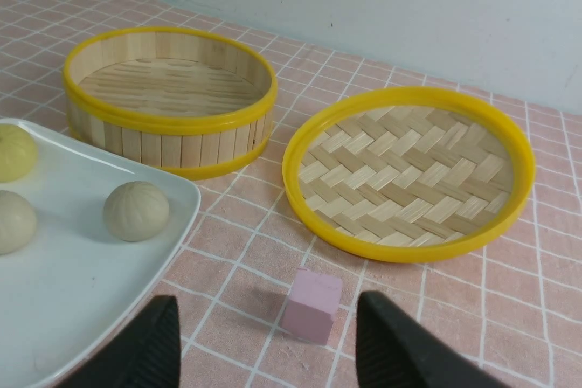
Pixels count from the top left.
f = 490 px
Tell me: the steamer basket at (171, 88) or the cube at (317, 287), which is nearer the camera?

The cube.

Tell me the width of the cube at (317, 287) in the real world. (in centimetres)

Best guess: 3.4 centimetres.

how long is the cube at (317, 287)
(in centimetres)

Probably 4.7 centimetres.

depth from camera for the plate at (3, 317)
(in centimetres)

Roughly 33.3 centimetres from the viewpoint.

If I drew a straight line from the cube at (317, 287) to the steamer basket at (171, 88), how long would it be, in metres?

Around 0.326 metres.

